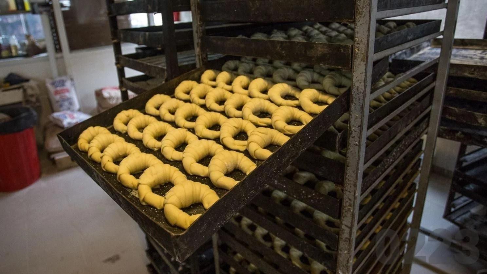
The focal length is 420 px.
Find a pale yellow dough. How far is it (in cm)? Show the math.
Location: (186, 200)
Edge pixels: (165, 216), (209, 187)
Span in pixels = √((209 − 165)² + (216 − 187)²) = 53 px
Real span ≈ 10.4 cm
Distance = focal length × real span / span in pixels = 420 × 10.4 / 53 = 82.4 cm
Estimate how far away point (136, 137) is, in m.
1.118
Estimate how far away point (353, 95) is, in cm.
94.5
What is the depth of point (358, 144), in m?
0.978
